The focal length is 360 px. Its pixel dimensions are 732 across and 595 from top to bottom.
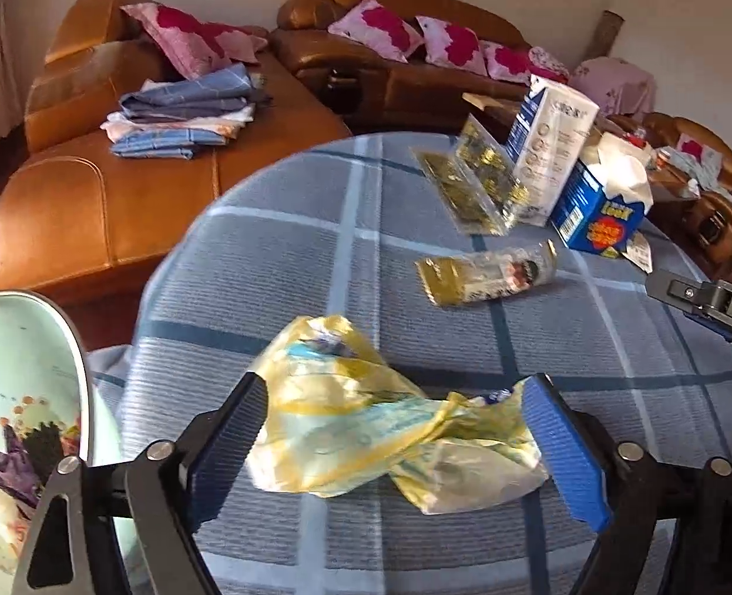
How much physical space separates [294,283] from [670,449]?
10.81 inches

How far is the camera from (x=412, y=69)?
1.622 meters

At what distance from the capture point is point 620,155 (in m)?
0.244

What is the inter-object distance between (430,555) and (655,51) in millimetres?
4520

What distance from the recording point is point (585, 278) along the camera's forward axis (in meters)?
0.271

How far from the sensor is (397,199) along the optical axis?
285 mm

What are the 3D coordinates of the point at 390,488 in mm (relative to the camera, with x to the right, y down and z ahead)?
(9, 83, 142)

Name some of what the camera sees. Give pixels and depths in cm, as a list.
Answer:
- checked tablecloth [300,271]: 21.5 cm
- crumpled yellow wrapper [388,424]: 12.6 cm

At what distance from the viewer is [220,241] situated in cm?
21.5

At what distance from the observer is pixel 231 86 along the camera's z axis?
0.786 metres

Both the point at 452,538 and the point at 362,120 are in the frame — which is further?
the point at 362,120

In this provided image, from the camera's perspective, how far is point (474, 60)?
6.293ft

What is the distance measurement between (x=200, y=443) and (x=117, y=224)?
2.364ft

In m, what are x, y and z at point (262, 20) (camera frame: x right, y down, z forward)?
(-0.726, -1.801, 1.810)

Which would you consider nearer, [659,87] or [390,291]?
[390,291]

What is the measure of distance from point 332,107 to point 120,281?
1353 millimetres

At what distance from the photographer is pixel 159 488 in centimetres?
5.8

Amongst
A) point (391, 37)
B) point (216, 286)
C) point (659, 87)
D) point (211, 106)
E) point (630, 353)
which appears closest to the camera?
point (216, 286)
